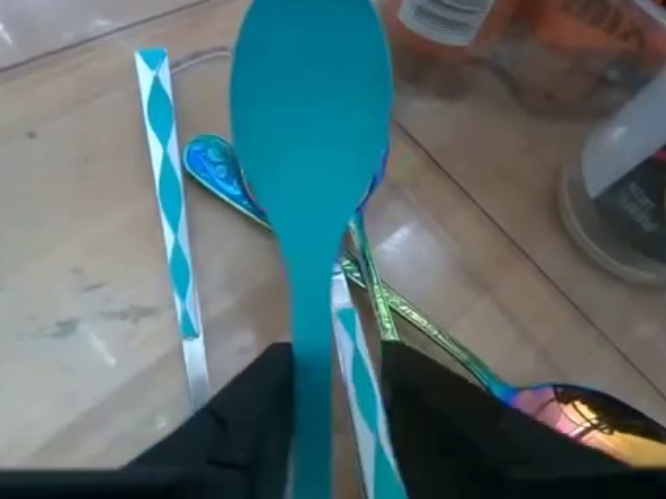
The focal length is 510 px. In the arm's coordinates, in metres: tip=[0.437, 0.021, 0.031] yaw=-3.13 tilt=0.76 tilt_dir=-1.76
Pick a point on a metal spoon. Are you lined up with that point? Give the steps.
Metal spoon: at (582, 411)
Where the gripper would land if it went straight down: (331, 357)
Error right in the picture ≈ 0.080 m
Error up in the picture ≈ -0.007 m
Picture right, in the arm's axes = (cos(yaw), sin(yaw)) = (cos(-3.13), sin(-3.13)) = (-1.000, -0.012)
Picture up, in the arm's axes = (-sin(yaw), cos(yaw)) = (0.012, -1.000)
Move = error right · picture right + error up · picture up = 0.080 · (-1.000, -0.012) + (-0.007) · (0.012, -1.000) = (-0.080, 0.006) m
New position = tip + move = (0.437, 0.021) + (-0.080, 0.006) = (0.357, 0.027) m
Distance to move = √((-0.080)² + 0.006²) = 0.080 m
Lined up (within 0.02 m)? 0.080 ≥ 0.02, so no
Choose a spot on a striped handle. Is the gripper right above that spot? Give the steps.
Striped handle: at (376, 466)
Where the gripper would land if it went straight down: (331, 357)
Error right in the picture ≈ 0.020 m
Error up in the picture ≈ -0.021 m
Picture right, in the arm's axes = (cos(yaw), sin(yaw)) = (cos(-3.13), sin(-3.13)) = (-1.000, -0.012)
Picture up, in the arm's axes = (-sin(yaw), cos(yaw)) = (0.012, -1.000)
Move = error right · picture right + error up · picture up = 0.020 · (-1.000, -0.012) + (-0.021) · (0.012, -1.000) = (-0.020, 0.021) m
New position = tip + move = (0.437, 0.021) + (-0.020, 0.021) = (0.417, 0.042) m
Distance to move = √((-0.020)² + 0.021²) = 0.029 m
Lined up (within 0.02 m)? 0.029 ≥ 0.02, so no
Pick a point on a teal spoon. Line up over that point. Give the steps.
Teal spoon: at (309, 65)
Where the gripper would land if it went straight down: (331, 357)
Error right in the picture ≈ -0.010 m
Error up in the picture ≈ 0.052 m
Picture right, in the arm's axes = (cos(yaw), sin(yaw)) = (cos(-3.13), sin(-3.13)) = (-1.000, -0.012)
Picture up, in the arm's axes = (-sin(yaw), cos(yaw)) = (0.012, -1.000)
Move = error right · picture right + error up · picture up = -0.010 · (-1.000, -0.012) + 0.052 · (0.012, -1.000) = (0.011, -0.052) m
New position = tip + move = (0.437, 0.021) + (0.011, -0.052) = (0.448, -0.031) m
Distance to move = √(0.011² + (-0.052)²) = 0.053 m
Lined up to begin with (within 0.02 m)? 0.053 ≥ 0.02, so no
